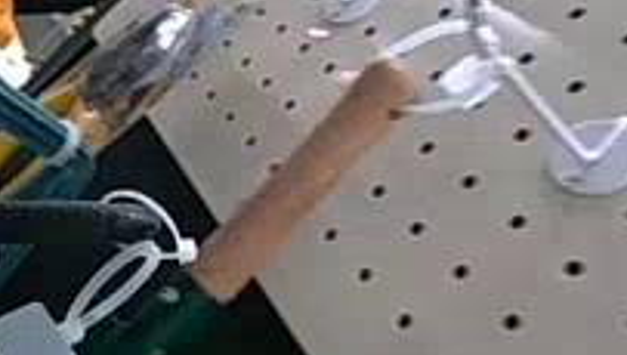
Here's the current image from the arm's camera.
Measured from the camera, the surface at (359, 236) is 301 mm away.
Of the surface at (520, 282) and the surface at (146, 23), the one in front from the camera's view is the surface at (520, 282).
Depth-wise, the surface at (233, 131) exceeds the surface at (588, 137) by 114 mm.
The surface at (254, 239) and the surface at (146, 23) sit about 173 mm from each other.
